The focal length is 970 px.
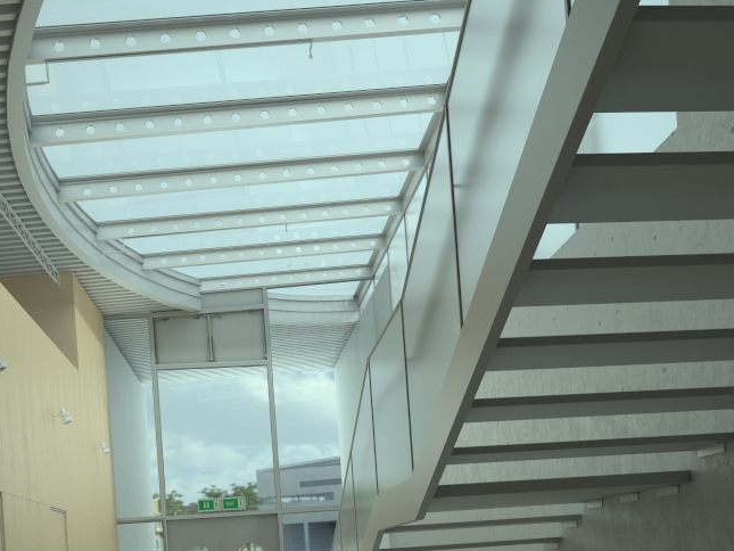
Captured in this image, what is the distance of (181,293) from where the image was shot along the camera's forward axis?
16.9 meters

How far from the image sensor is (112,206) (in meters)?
13.4

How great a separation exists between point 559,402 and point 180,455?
13.1 meters

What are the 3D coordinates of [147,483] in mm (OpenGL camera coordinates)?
(-3789, -3472, -16368)

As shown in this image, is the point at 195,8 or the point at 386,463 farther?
the point at 195,8

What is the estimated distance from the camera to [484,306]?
372 cm

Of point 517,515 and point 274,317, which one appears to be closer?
point 517,515

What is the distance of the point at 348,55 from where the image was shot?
10363mm

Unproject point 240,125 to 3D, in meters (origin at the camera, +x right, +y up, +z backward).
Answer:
(-1.32, 1.49, -10.97)

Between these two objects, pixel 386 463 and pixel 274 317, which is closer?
pixel 386 463

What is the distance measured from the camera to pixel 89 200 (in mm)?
13118

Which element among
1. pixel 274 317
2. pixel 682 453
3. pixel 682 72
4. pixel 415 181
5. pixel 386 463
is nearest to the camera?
pixel 682 72

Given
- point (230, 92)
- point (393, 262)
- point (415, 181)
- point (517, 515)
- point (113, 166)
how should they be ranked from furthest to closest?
point (393, 262) → point (415, 181) → point (113, 166) → point (230, 92) → point (517, 515)

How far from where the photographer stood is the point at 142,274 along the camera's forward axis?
15633 millimetres

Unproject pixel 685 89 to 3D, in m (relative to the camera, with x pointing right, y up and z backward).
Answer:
(0.90, 0.50, -2.99)

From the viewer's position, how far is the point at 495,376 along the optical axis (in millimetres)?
9518

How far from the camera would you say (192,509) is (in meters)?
16.3

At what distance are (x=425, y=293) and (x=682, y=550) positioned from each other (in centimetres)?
216

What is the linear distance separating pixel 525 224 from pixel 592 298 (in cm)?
80

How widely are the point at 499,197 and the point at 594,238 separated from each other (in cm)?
355

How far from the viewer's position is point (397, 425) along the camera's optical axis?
19.3ft

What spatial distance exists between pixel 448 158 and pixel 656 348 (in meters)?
1.18

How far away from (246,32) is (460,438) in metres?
4.69
